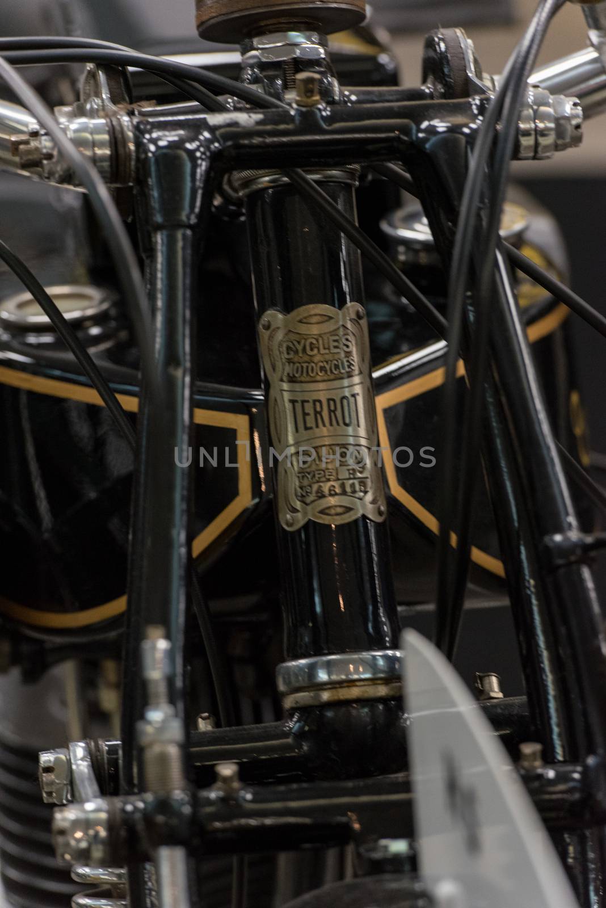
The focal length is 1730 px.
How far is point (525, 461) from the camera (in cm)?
61.6
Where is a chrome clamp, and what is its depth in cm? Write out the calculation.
Location: (340, 679)
Opposite edges: (278, 685), (401, 671)
Size in the image = sqrt((401 - 278)^2 + (685 - 671)^2) = 124 px
True size ≈ 4.7 cm
Depth = focal length * true size / size in the image = 1730 * 4.7 / 124 = 65.6 cm
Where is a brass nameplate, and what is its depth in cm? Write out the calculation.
Location: (322, 415)
Opposite edges: (311, 306), (333, 522)
Size in the image = sqrt((333 - 311)^2 + (522 - 306)^2) = 217 px
True size ≈ 8.5 cm
Depth = focal length * true size / size in the image = 1730 * 8.5 / 217 = 67.8 cm
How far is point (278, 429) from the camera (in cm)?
68.0
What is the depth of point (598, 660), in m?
0.59
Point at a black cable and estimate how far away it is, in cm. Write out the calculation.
Location: (369, 251)
Opposite edges: (291, 169), (445, 332)
Size in the image = sqrt((445 - 291)^2 + (332 - 169)^2) = 224 px
True size ≈ 8.9 cm
Depth = focal length * true size / size in the image = 1730 * 8.9 / 224 = 68.7 cm
